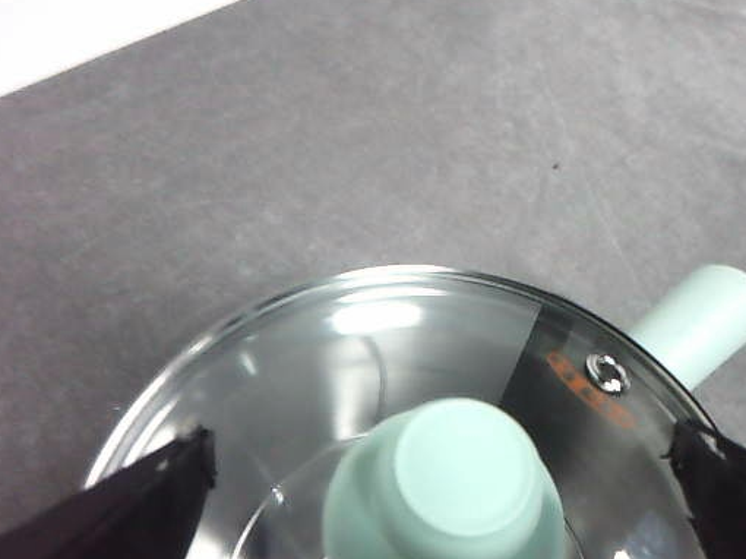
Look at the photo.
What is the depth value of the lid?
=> 17.0 centimetres
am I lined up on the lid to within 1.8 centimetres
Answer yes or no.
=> no
